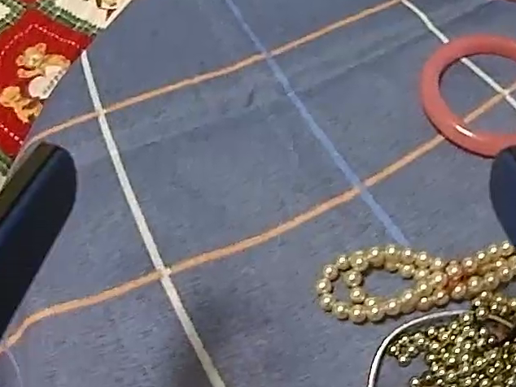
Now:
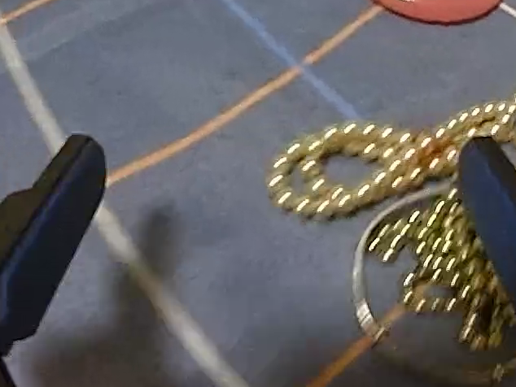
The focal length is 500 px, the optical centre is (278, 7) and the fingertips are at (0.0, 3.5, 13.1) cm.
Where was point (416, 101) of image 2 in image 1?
[456, 230]
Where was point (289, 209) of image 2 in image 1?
[327, 311]
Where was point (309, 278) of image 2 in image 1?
[332, 369]
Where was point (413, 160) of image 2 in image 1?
[440, 284]
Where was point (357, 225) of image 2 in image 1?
[383, 331]
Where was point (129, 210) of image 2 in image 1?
[190, 295]
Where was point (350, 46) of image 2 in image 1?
[407, 173]
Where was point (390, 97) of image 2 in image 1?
[434, 224]
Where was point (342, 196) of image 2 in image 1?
[374, 306]
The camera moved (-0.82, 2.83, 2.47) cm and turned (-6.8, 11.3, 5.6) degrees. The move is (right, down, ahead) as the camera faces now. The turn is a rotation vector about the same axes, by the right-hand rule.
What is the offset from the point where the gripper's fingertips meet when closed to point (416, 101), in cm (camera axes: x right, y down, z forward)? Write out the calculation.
Same point in image 1: (456, 230)
Lens distortion: too large to triangulate
Depth by eye ≈ 17.8 cm
Right of the camera ≈ 5.1 cm
Down from the camera ≈ 3.5 cm
From the fingertips = (right, down, depth) - fingertips = (5.1, 3.5, 17.8) - (0.0, 3.5, 13.1) = (5.1, 0.0, 4.7) cm
Would closing now pinch that exact spot? no
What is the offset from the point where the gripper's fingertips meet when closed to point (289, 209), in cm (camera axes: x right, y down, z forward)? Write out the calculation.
Same point in image 1: (327, 311)
Lens distortion: too large to triangulate
Depth by eye ≈ 14.6 cm
Right of the camera ≈ 0.3 cm
Down from the camera ≈ 6.3 cm
From the fingertips = (right, down, depth) - fingertips = (0.3, 6.3, 14.6) - (0.0, 3.5, 13.1) = (0.3, 2.8, 1.5) cm
Would closing now pinch that exact spot? no
